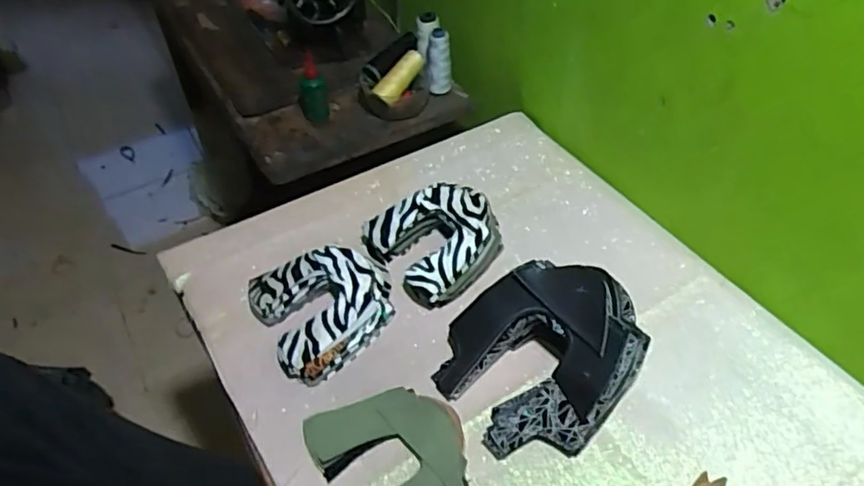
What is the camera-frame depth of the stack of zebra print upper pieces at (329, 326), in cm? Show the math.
Edges: (277, 344), (390, 285)
Actual span across the line of sight ≈ 15.9 cm
Span in the image = √((390 − 277)² + (344 − 285)²) = 127 px
Focal length ≈ 610 px
Distance from the camera = focal length × actual span ÷ span in the image = 610 × 15.9 ÷ 127 = 76.4 cm
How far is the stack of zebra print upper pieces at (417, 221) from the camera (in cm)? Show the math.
Edges: (378, 265), (487, 197)
Actual span across the line of sight ≈ 17.1 cm
Span in the image = √((487 − 378)² + (265 − 197)²) = 128 px
Distance from the camera = focal length × actual span ÷ span in the image = 610 × 17.1 ÷ 128 = 81.5 cm
